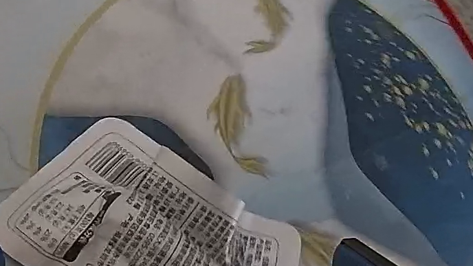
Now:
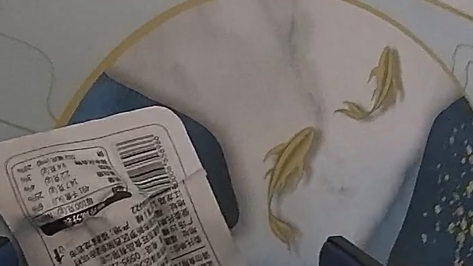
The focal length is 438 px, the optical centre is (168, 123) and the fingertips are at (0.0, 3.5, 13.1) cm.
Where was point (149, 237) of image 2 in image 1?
[152, 217]
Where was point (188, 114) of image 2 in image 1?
[128, 113]
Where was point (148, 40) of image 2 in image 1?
[66, 72]
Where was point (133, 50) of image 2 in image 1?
[58, 86]
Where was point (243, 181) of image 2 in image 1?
[200, 143]
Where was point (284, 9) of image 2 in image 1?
out of view
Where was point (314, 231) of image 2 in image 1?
[276, 152]
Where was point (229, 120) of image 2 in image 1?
[163, 102]
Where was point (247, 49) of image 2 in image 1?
[147, 40]
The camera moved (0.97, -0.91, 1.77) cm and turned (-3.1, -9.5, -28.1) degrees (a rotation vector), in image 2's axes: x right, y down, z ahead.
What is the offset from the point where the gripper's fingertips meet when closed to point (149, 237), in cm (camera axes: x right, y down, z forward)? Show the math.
In image 1: (152, 217)
Lens distortion: small
With the camera's turn undone = (152, 217) rotated by (3.1, 9.5, 28.1) degrees = (185, 192)
Parallax in y = 192 - 237 = -45 px
Pixels from centre = 192 - 123 = 69 px
Depth = (focal length * move down - pixels from centre * move ahead) / parallax = (438 * (-0.91) - 69 * 1.77) / (-45) = (-398.58 - 122.13) / (-45) = -520.71 / (-45) = 11.6 cm
Right of the camera = (x - centre x) * depth / focal length = (149 - 168) * 11.6 / 438 = -0.5 cm
Down from the camera = (y - centre y) * depth / focal length = (237 - 123) * 11.6 / 438 = 3.0 cm
Offset = (right, down, depth) - fingertips = (-0.5, 3.0, 11.6) - (0.0, 3.5, 13.1) = (-0.5, -0.5, -1.5) cm
If I closed now, would that point be between the fingertips? yes
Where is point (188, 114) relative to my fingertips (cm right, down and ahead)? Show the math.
In image 1: (128, 113)
Lens distortion: small
With the camera's turn undone = (128, 113) rotated by (3.1, 9.5, 28.1) degrees = (213, 90)
Parallax in x = 213 - 188 = 25 px
Pixels from centre = 213 - 168 = 45 px
Depth = (focal length * move right - pixels from centre * move ahead) / parallax = (438 * 0.97 - 45 * 1.77) / 25 = (424.86 - 79.65) / 25 = 345.21 / 25 = 13.8 cm
Right of the camera = (x - centre x) * depth / focal length = (188 - 168) * 13.8 / 438 = 0.6 cm
Down from the camera = (y - centre y) * depth / focal length = (114 - 123) * 13.8 / 438 = -0.3 cm
Offset = (right, down, depth) - fingertips = (0.6, -0.3, 13.8) - (0.0, 3.5, 13.1) = (0.6, -3.8, 0.7) cm
If I closed now, would that point be between the fingertips? no
